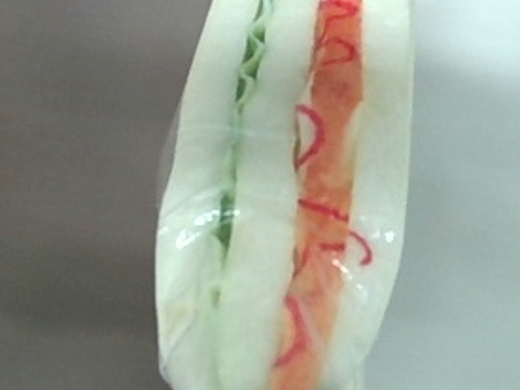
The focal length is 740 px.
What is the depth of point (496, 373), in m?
0.31
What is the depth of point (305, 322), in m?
0.14
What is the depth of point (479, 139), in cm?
28.1
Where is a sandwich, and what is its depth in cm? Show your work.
Location: (282, 241)
Endpoints: (156, 256), (396, 276)
Span in the image = √((396 − 156)² + (276 − 256)²) = 241 px
Physical span ≈ 4.8 cm
Depth = focal length × physical span ÷ span in the image = 740 × 4.8 ÷ 241 = 14.7 cm
